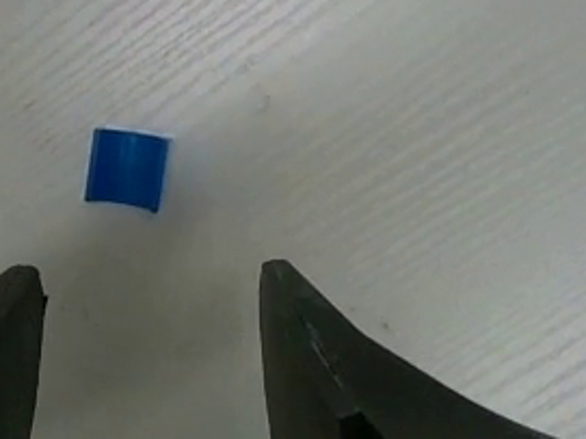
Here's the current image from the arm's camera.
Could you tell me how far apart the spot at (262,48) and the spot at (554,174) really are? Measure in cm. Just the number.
6.9

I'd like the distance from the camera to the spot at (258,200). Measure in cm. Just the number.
18.8

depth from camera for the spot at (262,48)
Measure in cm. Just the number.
18.4

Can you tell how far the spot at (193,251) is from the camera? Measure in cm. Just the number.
18.8

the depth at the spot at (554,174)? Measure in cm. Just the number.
19.3

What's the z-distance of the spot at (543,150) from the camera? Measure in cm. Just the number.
19.2

